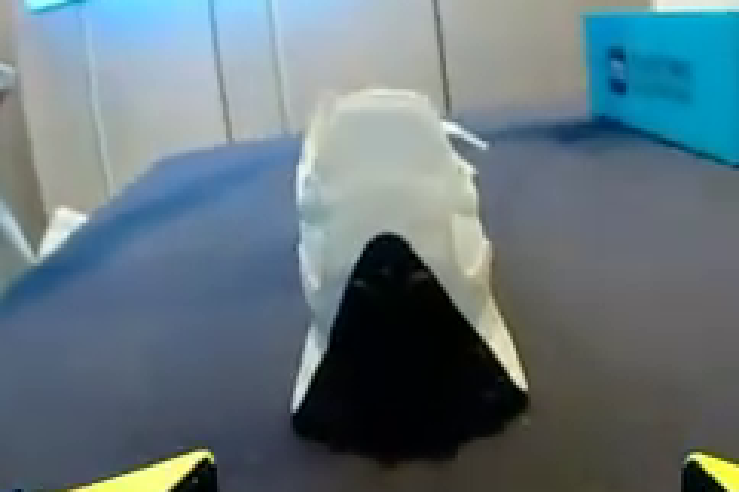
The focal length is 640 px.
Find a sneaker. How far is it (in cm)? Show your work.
Pixel: (392, 273)
Edge pixels: (300, 268), (490, 268)
Apparent size = 490 - 300 = 190 px
True size ≈ 6.7 cm
Distance from the camera = focal length × true size / apparent size = 640 × 6.7 / 190 = 22.6 cm
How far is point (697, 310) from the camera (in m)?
0.300
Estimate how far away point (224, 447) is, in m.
0.233
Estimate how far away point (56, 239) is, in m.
1.921
